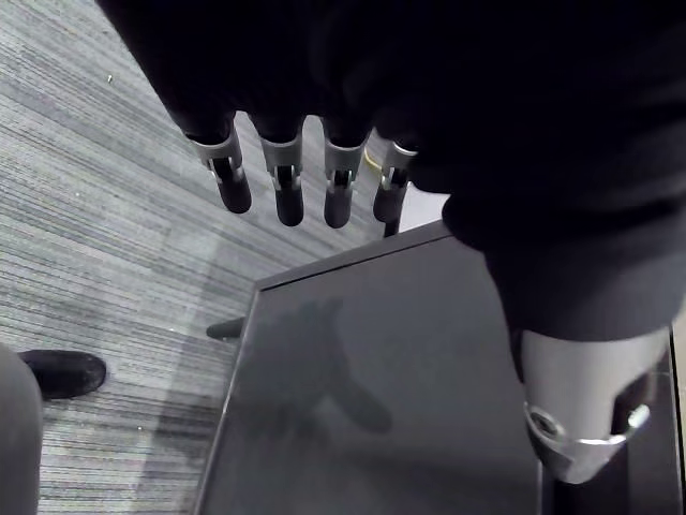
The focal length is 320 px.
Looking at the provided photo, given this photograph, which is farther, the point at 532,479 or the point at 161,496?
the point at 161,496

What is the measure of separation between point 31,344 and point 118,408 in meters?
0.157

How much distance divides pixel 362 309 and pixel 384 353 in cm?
5.0

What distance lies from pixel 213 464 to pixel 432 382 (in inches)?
12.48

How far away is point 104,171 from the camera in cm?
56.2

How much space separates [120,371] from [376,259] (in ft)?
1.648

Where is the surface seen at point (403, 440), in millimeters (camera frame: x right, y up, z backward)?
(35, -117, -217)

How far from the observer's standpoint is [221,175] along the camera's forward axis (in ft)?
0.438

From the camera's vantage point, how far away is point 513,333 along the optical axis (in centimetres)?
7.3

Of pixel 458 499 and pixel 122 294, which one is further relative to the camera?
pixel 122 294

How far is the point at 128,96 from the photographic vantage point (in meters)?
0.599

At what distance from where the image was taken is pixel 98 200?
0.551 m

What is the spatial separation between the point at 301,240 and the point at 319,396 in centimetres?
53.3

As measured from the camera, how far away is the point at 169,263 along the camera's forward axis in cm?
60.3

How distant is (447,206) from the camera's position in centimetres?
6.7

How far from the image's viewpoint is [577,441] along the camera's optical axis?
7.8cm

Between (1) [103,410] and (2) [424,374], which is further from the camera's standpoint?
(1) [103,410]

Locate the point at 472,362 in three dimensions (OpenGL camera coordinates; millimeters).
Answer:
(74, -59, -199)

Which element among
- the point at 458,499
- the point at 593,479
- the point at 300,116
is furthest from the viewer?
the point at 458,499

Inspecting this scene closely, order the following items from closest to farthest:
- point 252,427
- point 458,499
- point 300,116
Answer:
1. point 300,116
2. point 458,499
3. point 252,427

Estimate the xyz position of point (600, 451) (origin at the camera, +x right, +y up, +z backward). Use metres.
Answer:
(0.062, -0.046, -0.080)

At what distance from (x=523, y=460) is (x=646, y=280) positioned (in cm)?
15.1

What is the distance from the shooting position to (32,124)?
51.1 centimetres
